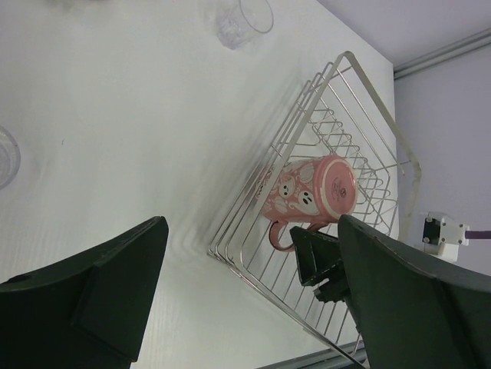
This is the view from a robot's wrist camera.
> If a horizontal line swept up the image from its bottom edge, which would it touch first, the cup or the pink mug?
The pink mug
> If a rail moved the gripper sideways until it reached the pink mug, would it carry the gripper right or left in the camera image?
Right
